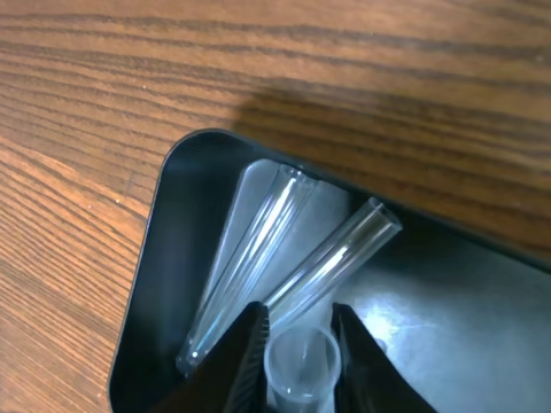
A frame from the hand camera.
**Sideways and up-down adjustment to point the claw at the tray at (162, 218)?**
52 mm left / 4 mm up

**How far forward of the tool tip is the tray at (162, 218), along the tool axis?**
49 mm

